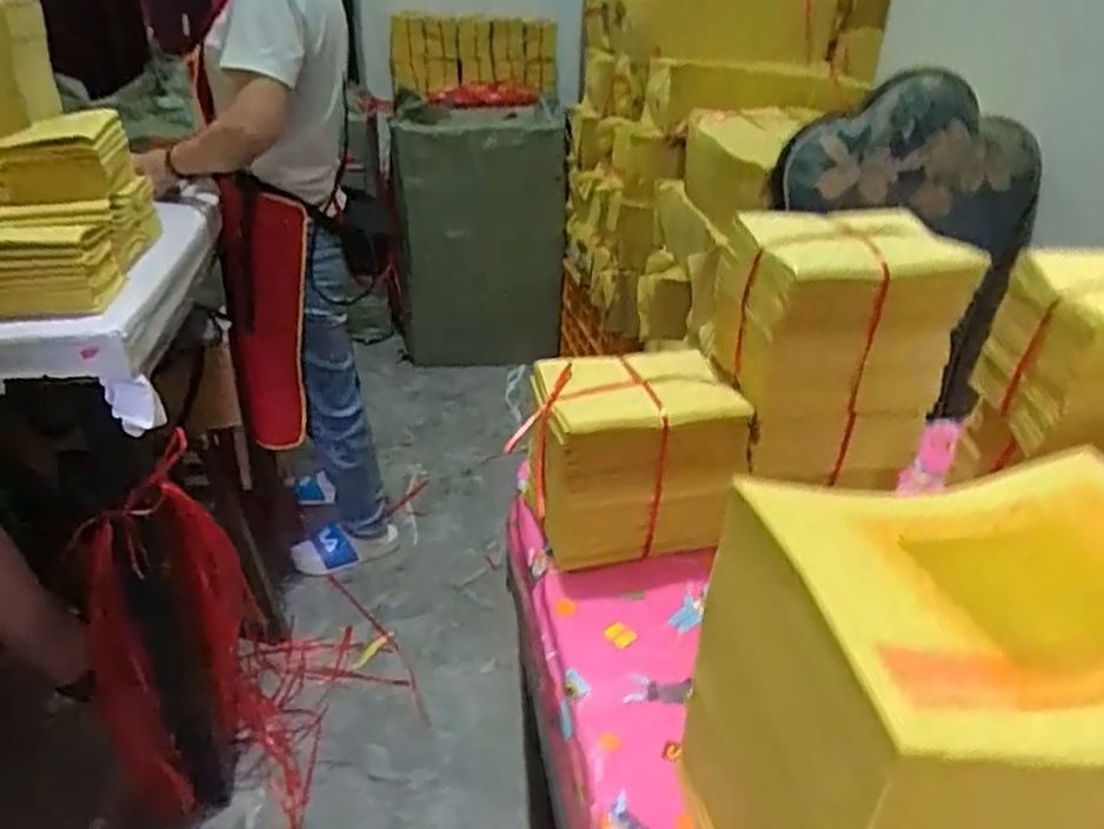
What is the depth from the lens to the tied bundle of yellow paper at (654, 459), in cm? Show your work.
Edges: (528, 459), (748, 459)
Physical span parallel to the image plane ≈ 19.3 cm
Span in pixels = 748 − 528 = 220 px
Focal length ≈ 790 px
Distance = focal length × physical span / span in pixels = 790 × 19.3 / 220 = 69.3 cm
